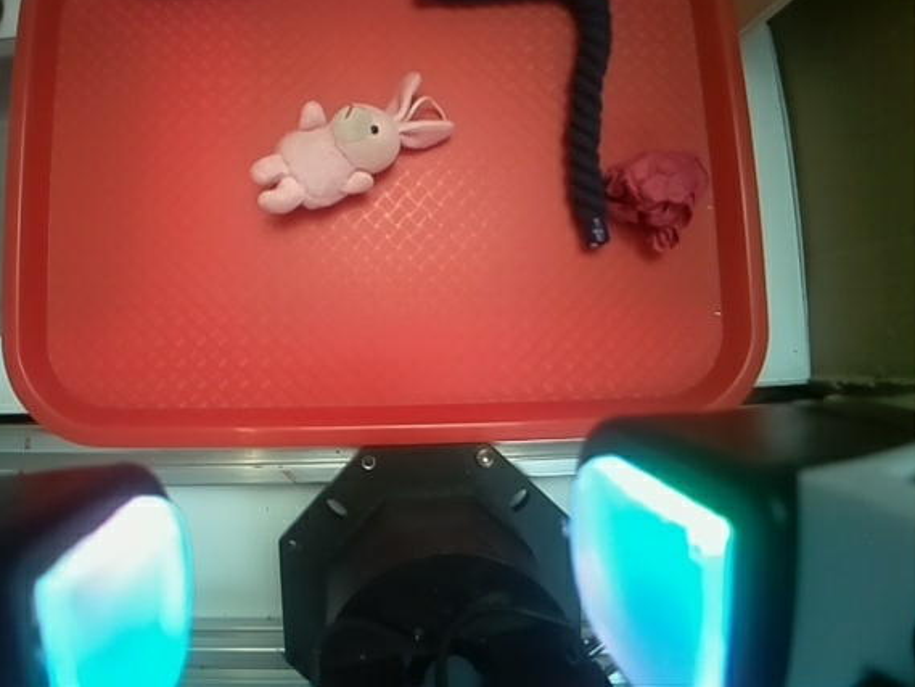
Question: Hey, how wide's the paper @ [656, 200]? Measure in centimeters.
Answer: I'd estimate 4.8 cm.

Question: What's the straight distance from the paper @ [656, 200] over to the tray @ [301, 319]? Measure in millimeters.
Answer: Straight line: 193 mm.

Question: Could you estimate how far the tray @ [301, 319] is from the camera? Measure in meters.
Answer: I'd say 0.290 m.

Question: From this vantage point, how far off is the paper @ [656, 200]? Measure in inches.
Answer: Its depth is about 10.2 in.

